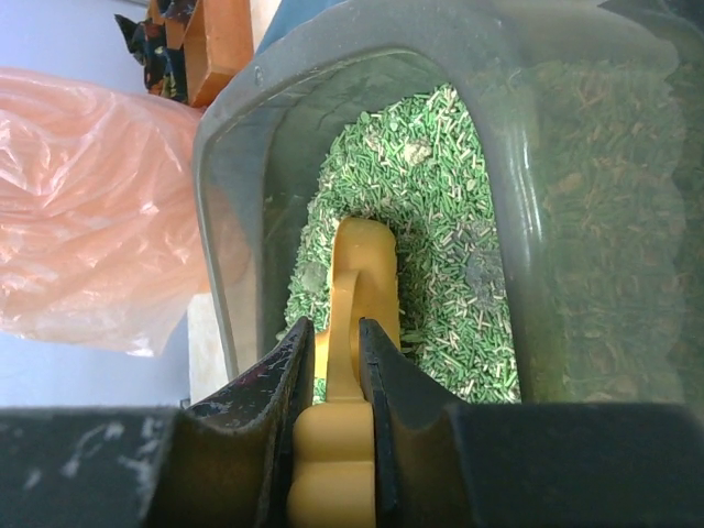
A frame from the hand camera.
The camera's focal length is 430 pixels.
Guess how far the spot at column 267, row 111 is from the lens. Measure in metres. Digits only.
0.227

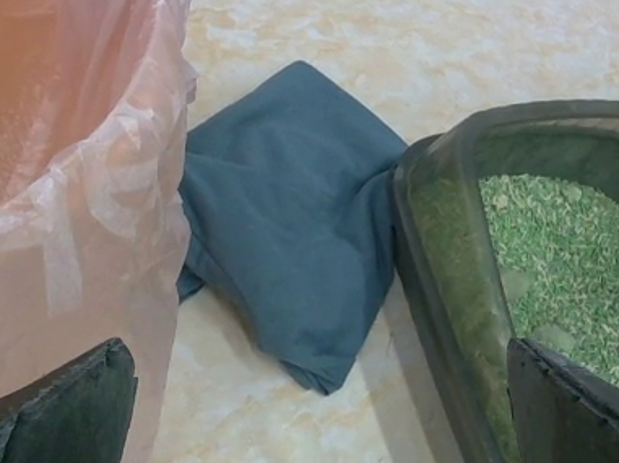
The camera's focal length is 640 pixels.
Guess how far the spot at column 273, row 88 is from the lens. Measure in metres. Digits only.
0.512

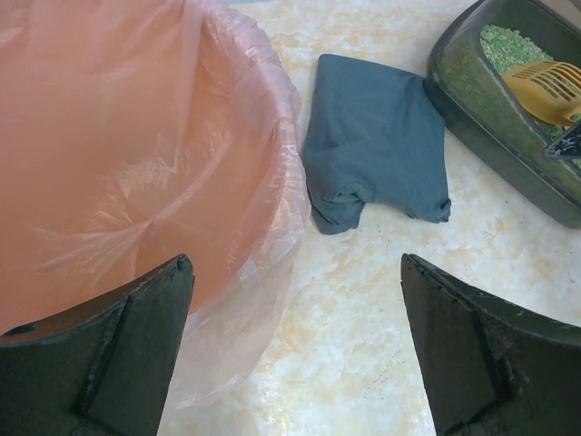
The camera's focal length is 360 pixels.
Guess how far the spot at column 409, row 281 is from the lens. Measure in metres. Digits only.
0.137

